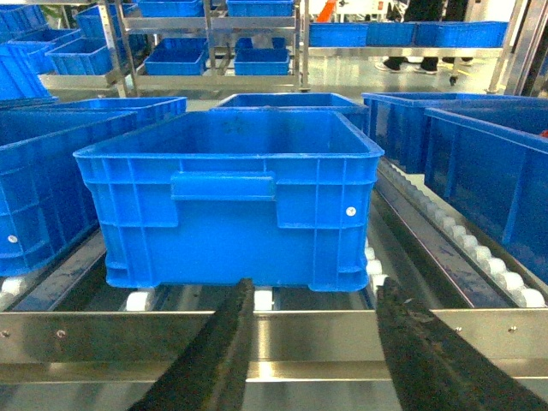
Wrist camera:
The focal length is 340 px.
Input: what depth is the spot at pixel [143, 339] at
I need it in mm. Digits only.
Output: 342
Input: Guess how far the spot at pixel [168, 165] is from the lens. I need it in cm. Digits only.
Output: 33.8
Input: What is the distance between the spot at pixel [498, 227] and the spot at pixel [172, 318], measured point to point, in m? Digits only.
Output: 0.479
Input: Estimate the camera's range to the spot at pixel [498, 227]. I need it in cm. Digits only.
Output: 51.6
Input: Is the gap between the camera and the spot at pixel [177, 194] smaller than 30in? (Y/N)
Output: Y
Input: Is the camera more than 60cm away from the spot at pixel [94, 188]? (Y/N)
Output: N
